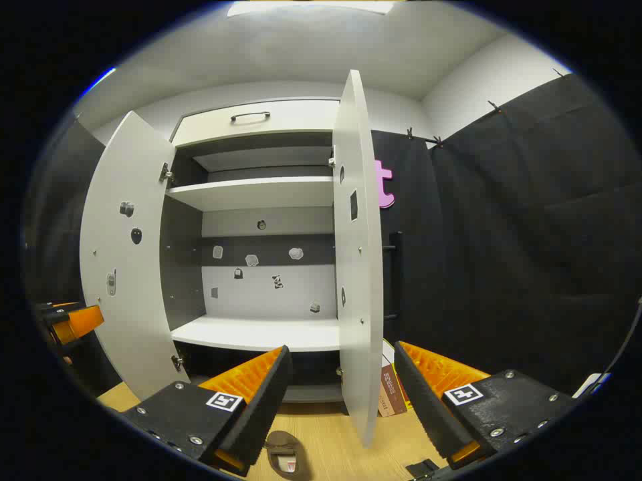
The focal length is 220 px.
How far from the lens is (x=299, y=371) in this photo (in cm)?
60.0

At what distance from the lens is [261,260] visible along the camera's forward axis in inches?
31.94

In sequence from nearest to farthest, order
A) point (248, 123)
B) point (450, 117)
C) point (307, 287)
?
point (248, 123), point (307, 287), point (450, 117)

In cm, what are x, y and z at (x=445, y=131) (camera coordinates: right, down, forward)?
(105.0, -109.7, 140.4)

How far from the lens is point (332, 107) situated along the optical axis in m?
0.607

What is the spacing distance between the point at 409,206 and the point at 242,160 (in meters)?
0.776

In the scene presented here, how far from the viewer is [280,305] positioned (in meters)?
0.794

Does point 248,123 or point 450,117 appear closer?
point 248,123

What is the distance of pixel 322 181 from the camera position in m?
0.583

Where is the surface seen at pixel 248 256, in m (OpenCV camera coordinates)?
(-0.287, 0.069, 0.810)

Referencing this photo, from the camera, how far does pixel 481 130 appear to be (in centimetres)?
73.2

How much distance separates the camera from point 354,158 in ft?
1.043

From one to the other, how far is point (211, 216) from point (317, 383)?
81.7cm

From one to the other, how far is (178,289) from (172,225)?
0.797 feet

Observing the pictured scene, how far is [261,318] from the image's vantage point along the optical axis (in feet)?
2.338

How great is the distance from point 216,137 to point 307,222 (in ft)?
1.645

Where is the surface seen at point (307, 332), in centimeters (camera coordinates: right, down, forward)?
(-4.3, 30.9, 58.2)

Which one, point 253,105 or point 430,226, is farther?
point 430,226

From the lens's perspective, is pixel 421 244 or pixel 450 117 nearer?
pixel 421 244

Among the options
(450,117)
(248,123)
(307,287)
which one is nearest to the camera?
(248,123)

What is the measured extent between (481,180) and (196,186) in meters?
1.164

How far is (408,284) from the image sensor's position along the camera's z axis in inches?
34.55

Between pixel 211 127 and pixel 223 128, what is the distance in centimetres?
5.5
